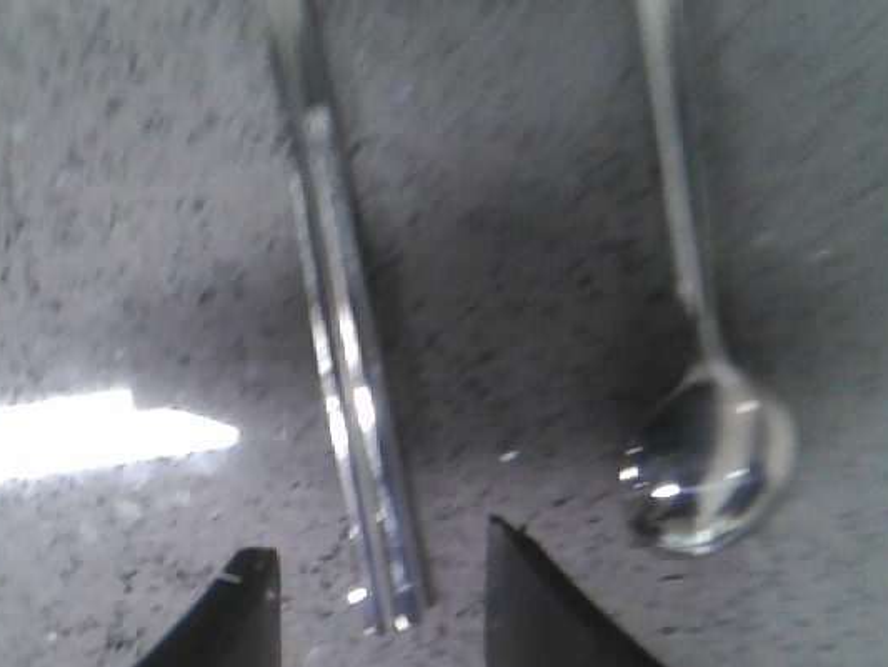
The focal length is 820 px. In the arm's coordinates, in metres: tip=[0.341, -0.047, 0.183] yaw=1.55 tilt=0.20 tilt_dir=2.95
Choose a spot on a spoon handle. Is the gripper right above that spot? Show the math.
Spoon handle: at (667, 90)
Where the gripper would land: (378, 473)
Gap right in the image ≈ 0.062 m
Gap up in the image ≈ 0.079 m
Image right, in the arm's axes = (cos(yaw), sin(yaw)) = (cos(1.55), sin(1.55)) = (0.021, 1.000)
Image up, in the arm's axes = (-sin(yaw), cos(yaw)) = (-1.000, 0.021)
Move = gap right × image right + gap up × image up = 0.062 × (0.021, 1.000) + 0.079 × (-1.000, 0.021) = (-0.078, 0.064) m
Target = tip + move = (0.341, -0.047) + (-0.078, 0.064) = (0.263, 0.017) m
Distance to move = √((-0.078)² + 0.064²) = 0.101 m
Lined up (within 0.02 m)? 0.101 ≥ 0.02, so no
